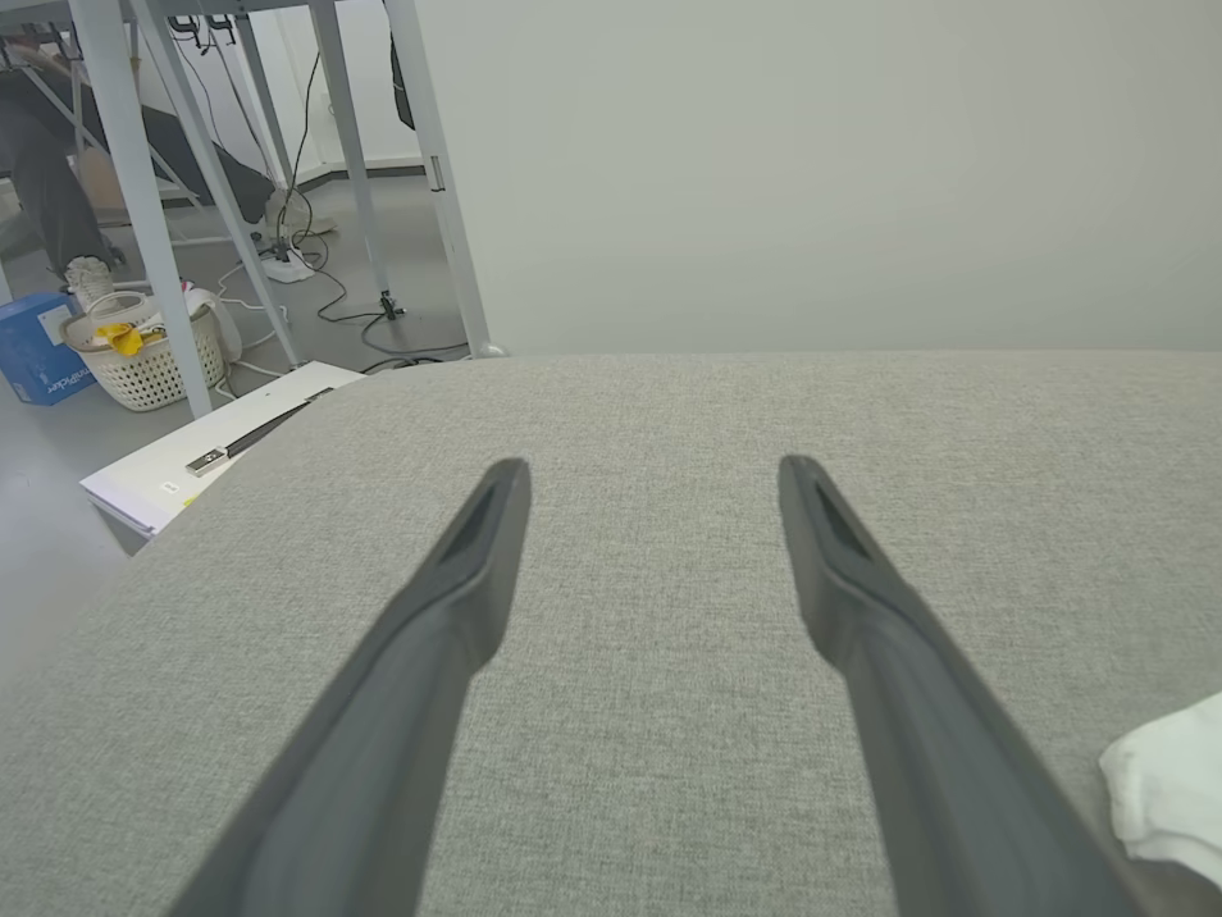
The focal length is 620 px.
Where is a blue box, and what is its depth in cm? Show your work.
Pixel: (41, 364)
Edge pixels: (17, 300), (64, 397)
Apparent size = sqrt((64 - 17)**2 + (397 - 300)**2) = 108 px
Physical size ~ 19.0 cm
Distance = focal length * physical size / apparent size = 620 * 19.0 / 108 = 109.1 cm
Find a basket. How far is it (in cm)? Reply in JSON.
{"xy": [137, 377], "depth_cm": 104.8}
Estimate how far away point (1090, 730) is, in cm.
17.6
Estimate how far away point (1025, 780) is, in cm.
5.6
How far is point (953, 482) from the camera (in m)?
0.266
